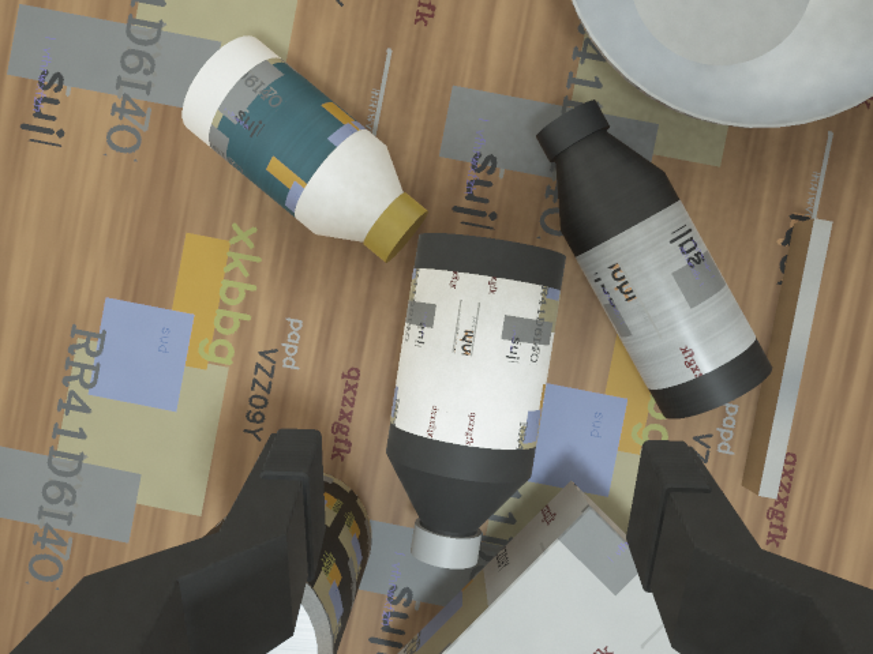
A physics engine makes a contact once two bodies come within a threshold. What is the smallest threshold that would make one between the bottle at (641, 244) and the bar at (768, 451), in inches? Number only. 0.5
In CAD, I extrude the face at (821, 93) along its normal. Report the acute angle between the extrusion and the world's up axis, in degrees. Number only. 50
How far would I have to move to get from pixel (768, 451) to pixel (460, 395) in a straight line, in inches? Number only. 6.0
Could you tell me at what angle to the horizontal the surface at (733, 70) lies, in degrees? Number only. 34
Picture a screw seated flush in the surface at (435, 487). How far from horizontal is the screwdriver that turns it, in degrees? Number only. 51
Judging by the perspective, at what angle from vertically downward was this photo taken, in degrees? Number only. 2
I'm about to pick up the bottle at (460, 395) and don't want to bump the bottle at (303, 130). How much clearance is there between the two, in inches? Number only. 0.2
